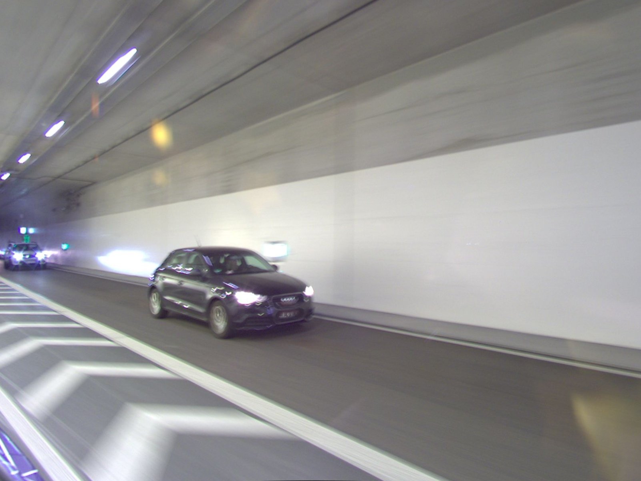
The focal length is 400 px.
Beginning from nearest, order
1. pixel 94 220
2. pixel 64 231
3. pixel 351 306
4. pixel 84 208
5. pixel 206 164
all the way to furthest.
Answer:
pixel 351 306, pixel 206 164, pixel 94 220, pixel 84 208, pixel 64 231

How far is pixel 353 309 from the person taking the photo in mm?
8831

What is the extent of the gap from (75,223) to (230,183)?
1941cm

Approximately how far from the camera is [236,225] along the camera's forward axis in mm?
12296

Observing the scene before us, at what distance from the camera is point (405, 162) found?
26.2 ft

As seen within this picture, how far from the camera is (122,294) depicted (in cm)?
1395

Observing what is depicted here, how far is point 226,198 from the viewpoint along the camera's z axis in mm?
12748

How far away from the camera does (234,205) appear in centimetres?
1238

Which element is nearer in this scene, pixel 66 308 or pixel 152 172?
pixel 66 308

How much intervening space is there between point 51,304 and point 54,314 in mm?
2050

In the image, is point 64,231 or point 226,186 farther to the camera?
point 64,231

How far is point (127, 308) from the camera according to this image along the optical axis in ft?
35.0

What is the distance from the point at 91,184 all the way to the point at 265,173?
14284 mm

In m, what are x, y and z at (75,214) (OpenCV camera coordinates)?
(-16.47, -1.68, 26.55)

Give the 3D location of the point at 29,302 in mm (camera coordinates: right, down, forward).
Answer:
(-8854, 1844, 12018)

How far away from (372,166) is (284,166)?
118 inches

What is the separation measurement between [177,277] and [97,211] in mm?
18825

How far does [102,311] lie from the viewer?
400 inches

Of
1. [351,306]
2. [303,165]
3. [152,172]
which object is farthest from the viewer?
[152,172]

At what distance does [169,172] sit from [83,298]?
18.5 ft

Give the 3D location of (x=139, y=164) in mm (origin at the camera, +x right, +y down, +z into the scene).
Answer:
(-7338, -2993, 16071)

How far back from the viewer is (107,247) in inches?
845

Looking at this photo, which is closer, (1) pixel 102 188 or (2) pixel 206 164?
(2) pixel 206 164
